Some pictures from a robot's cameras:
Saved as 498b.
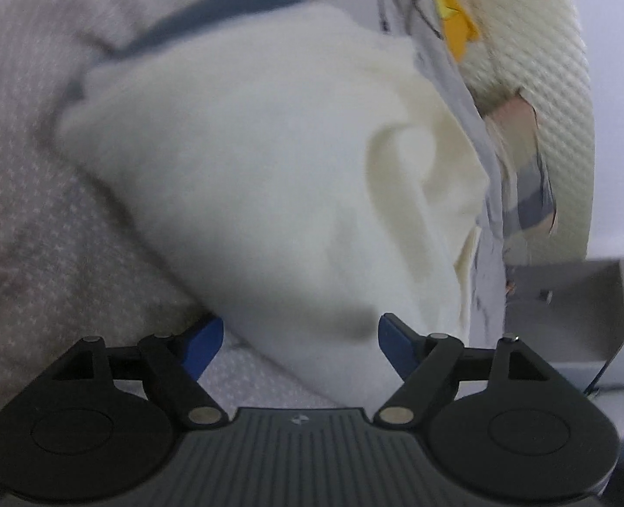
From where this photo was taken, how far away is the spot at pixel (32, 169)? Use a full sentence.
The depth of the spot at pixel (32, 169) is 0.093 meters.
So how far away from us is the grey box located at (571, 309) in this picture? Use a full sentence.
From where the picture was taken, the grey box located at (571, 309) is about 1.480 meters away.
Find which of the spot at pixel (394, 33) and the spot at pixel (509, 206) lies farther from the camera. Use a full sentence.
Between the spot at pixel (394, 33) and the spot at pixel (509, 206), the more distant from the lens is the spot at pixel (509, 206).
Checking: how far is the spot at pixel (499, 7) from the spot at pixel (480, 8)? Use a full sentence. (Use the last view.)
The estimated distance from the spot at pixel (480, 8) to the spot at pixel (499, 7) is 0.066 meters.
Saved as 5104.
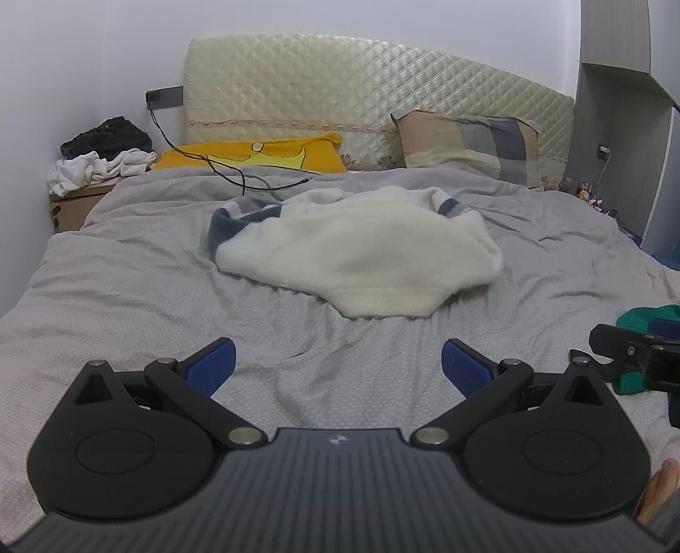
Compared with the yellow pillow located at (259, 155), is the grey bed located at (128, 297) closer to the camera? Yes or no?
yes
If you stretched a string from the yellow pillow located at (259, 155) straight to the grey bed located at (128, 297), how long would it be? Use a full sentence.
The 3D distance between the yellow pillow located at (259, 155) and the grey bed located at (128, 297) comes to 0.708 meters.
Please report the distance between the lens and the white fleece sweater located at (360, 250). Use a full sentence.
The camera depth at the white fleece sweater located at (360, 250) is 0.440 meters.
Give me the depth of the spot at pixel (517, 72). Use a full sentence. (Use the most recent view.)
From the look of it, the spot at pixel (517, 72) is 1.171 meters from the camera.
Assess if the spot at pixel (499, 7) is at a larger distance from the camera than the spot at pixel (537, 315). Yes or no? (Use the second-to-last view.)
no
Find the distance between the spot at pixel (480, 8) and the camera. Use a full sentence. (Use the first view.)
Relative to the camera, the spot at pixel (480, 8) sits at a depth of 0.682 meters.
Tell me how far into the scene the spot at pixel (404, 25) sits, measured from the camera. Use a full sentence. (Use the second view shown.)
The spot at pixel (404, 25) lies at roughly 1.028 meters from the camera.
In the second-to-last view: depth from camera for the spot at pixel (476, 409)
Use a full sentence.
In camera coordinates, the spot at pixel (476, 409) has a depth of 0.058 meters.
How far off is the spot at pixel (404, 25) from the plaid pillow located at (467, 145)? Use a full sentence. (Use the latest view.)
The distance from the plaid pillow located at (467, 145) to the spot at pixel (404, 25) is 0.588 meters.
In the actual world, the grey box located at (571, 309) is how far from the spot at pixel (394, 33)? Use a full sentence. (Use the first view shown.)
A string stretched from the grey box located at (571, 309) to the spot at pixel (394, 33) would measure 1.904 meters.
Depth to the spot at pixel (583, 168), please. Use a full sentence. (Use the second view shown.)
The depth of the spot at pixel (583, 168) is 1.403 meters.
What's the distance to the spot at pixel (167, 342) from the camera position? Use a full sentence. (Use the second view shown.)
Measured from the camera, the spot at pixel (167, 342) is 0.341 meters away.
